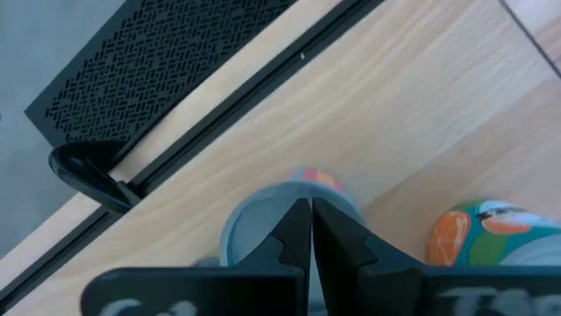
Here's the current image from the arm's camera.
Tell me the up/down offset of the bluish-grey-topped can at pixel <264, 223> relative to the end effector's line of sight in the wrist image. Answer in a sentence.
Aligning the fingers with the bluish-grey-topped can at pixel <264, 223>, as seen in the wrist camera, takes a vertical move of 1.4 centimeters down.
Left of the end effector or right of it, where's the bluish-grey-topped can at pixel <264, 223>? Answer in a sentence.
For alignment with the bluish-grey-topped can at pixel <264, 223>, the direction of travel is left.
